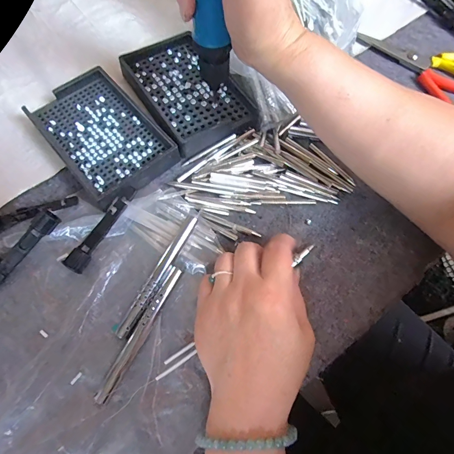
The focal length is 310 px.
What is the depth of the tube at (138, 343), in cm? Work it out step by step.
Edge pixels: (177, 268), (98, 404)
True span ~ 12.3 cm
Span in the image = sqrt((177 - 98)**2 + (404 - 268)**2) = 157 px
Depth = focal length * true span / span in the image = 310 * 12.3 / 157 = 24.3 cm
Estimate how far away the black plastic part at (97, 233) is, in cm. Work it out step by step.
Edge pixels: (135, 190), (68, 268)
True span ~ 8.8 cm
Span in the image = sqrt((135 - 68)**2 + (268 - 190)**2) = 103 px
Depth = focal length * true span / span in the image = 310 * 8.8 / 103 = 26.5 cm
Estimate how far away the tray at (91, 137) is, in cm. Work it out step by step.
Edge pixels: (64, 83), (144, 186)
True span ~ 12.7 cm
Span in the image = sqrt((144 - 64)**2 + (186 - 83)**2) = 130 px
Depth = focal length * true span / span in the image = 310 * 12.7 / 130 = 30.3 cm
